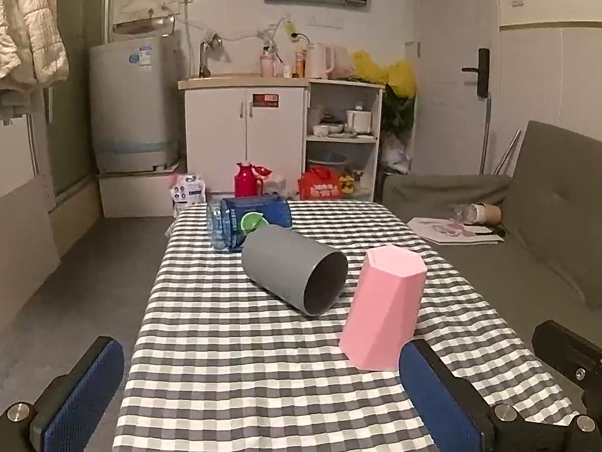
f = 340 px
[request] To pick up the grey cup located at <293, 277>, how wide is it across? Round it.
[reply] 7 cm
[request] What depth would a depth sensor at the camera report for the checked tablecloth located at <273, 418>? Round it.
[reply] 23 cm
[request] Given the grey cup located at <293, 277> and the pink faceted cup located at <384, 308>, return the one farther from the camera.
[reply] the grey cup
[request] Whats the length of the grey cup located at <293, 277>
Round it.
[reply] 12 cm
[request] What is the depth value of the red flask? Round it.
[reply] 166 cm
